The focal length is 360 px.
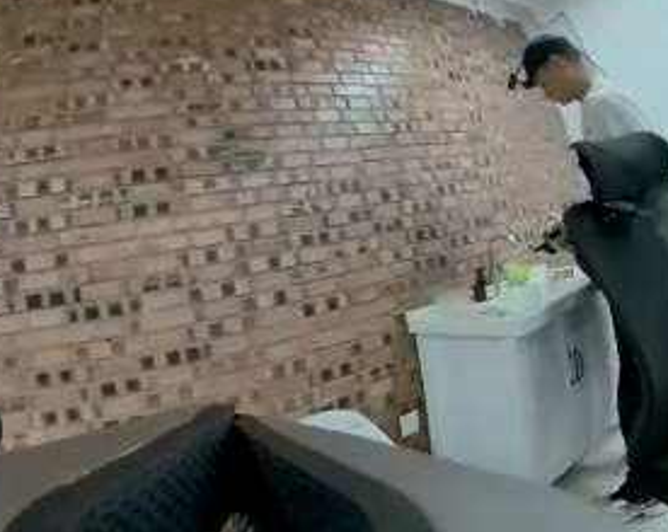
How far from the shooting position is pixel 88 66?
3.249 ft

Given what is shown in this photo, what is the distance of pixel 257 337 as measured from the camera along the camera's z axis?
1.23m

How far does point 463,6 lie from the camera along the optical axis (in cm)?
211.3

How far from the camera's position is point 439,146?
5.769 feet

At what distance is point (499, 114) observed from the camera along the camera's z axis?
206.2 cm

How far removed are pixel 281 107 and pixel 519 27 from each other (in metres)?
2.28

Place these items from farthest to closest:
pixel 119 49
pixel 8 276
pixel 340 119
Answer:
pixel 340 119 → pixel 119 49 → pixel 8 276

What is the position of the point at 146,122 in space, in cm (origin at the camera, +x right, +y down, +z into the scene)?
(-63.2, -50.2, 108.7)

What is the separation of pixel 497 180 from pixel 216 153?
1.49 m

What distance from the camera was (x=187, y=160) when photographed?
1.15 meters

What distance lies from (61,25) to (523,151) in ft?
8.06

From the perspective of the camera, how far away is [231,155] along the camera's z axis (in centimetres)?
123.5

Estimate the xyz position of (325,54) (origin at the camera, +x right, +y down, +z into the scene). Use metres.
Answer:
(0.000, -0.936, 1.496)

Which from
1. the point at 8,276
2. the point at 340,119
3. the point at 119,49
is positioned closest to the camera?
the point at 8,276

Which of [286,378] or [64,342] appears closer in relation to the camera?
[64,342]

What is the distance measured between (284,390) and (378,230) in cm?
72.1

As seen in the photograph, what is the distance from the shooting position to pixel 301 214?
1.35 m

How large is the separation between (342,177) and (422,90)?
73.3 centimetres

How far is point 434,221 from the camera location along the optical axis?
1677 mm

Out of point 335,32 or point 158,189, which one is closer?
point 158,189

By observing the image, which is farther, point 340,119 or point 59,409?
point 340,119

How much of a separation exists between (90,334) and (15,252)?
359 mm

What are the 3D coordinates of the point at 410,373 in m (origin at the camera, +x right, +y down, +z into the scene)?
(0.320, 0.440, 1.533)
